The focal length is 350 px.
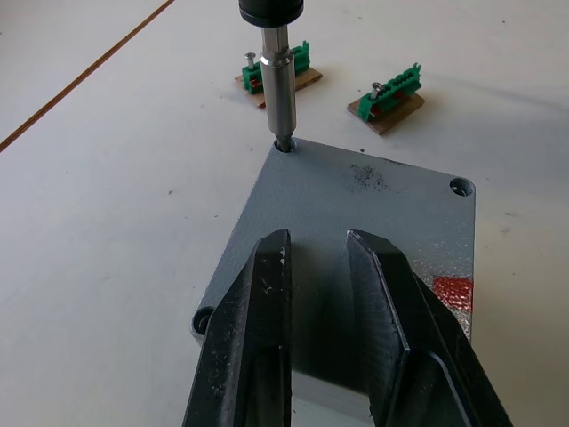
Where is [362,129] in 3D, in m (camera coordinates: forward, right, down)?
(0.208, 0.047, -0.051)

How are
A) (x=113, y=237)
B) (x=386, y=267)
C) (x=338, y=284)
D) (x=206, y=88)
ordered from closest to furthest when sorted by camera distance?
(x=386, y=267) < (x=338, y=284) < (x=113, y=237) < (x=206, y=88)

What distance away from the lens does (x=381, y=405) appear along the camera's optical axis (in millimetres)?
67

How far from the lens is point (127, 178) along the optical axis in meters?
0.183

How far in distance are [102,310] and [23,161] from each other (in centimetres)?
10.0

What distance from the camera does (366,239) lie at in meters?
0.094

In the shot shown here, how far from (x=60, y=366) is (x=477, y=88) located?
0.275m

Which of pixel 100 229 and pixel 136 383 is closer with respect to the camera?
pixel 136 383

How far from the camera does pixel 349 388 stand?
0.267 ft

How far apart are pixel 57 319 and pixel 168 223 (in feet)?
0.201

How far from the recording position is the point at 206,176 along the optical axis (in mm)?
186

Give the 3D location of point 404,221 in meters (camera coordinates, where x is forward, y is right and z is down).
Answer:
(0.109, 0.038, 0.002)

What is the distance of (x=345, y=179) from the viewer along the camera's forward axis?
11.7 centimetres

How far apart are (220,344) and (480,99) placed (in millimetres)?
234

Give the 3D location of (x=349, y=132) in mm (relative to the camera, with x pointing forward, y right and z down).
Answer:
(206, 39, -49)

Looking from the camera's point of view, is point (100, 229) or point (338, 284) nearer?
point (338, 284)

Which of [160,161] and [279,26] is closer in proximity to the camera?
[279,26]

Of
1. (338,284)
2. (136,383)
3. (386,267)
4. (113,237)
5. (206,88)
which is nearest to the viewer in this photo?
(386,267)

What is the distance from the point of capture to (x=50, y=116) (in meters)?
0.203

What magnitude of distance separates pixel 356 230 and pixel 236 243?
3.6cm

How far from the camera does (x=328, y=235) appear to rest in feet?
0.349

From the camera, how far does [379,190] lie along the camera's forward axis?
0.114 metres
